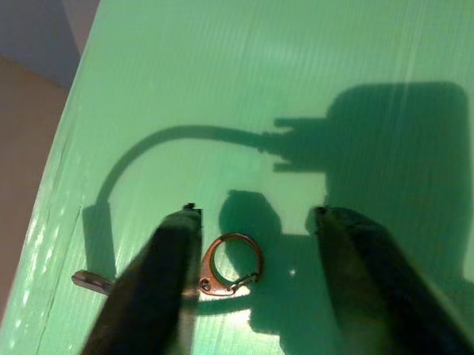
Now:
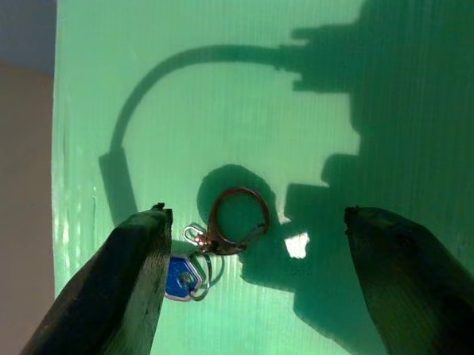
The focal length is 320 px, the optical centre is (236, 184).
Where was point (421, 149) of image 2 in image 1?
[384, 216]
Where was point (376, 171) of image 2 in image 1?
hidden
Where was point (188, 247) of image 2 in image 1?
hidden
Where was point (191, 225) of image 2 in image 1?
hidden
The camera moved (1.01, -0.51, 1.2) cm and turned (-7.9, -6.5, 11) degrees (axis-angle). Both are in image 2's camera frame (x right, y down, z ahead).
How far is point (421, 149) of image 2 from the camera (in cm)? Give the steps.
In image 1: (384, 216)
Lens distortion: small
Without the rotation = (384, 216) rotated by (7.9, 6.5, -11) degrees = (430, 138)
Disparity in y = 138 - 149 = -11 px
Pixels from centre = 138 - 184 = -46 px
Depth = (focal length * move down - pixels from centre * move ahead) / disparity = (320 * (-0.51) - (-46) * 1.2) / (-11) = (-163.2 - (-55.2)) / (-11) = -108 / (-11) = 9.8 cm
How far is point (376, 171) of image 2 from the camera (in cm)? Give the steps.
In image 1: hidden, so can't triangulate
Estimated depth ~ 10.8 cm
